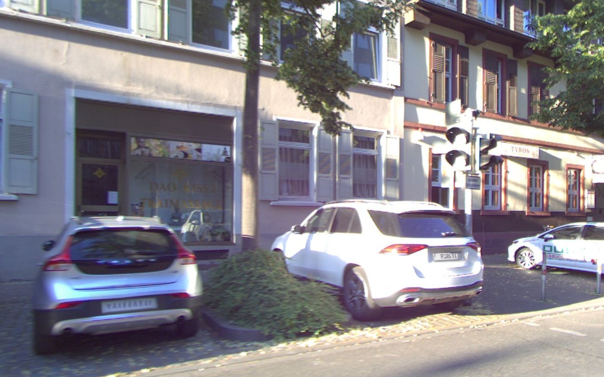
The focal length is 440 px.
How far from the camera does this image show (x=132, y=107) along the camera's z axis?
11249 millimetres

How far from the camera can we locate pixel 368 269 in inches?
244

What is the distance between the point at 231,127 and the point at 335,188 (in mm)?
3600

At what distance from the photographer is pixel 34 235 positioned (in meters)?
10.1

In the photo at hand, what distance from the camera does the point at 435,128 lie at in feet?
51.4

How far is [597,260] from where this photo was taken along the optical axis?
35.3 feet

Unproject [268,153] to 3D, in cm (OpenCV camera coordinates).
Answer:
(-94, -95, 1269)

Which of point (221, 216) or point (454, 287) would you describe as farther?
point (221, 216)

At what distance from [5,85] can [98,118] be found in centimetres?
185

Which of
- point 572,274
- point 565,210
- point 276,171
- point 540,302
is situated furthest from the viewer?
point 565,210

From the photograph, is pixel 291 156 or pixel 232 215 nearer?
pixel 232 215

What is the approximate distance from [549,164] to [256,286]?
17.0 meters

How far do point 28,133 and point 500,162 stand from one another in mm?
15687

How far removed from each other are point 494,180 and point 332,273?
1274 cm

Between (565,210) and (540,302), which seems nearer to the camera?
(540,302)

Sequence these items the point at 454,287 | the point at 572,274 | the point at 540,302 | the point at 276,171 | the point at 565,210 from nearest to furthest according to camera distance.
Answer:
1. the point at 454,287
2. the point at 540,302
3. the point at 572,274
4. the point at 276,171
5. the point at 565,210

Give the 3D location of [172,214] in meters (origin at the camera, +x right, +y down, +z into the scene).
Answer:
(-3.43, 0.68, 11.89)

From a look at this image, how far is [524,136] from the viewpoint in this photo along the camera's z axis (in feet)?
58.3

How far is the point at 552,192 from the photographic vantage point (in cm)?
1871

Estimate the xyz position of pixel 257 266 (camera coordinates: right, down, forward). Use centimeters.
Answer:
(-68, 116, 674)

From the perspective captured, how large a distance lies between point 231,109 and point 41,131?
4.49m

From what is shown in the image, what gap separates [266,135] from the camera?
1269cm

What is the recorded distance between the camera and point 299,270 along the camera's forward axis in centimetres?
829
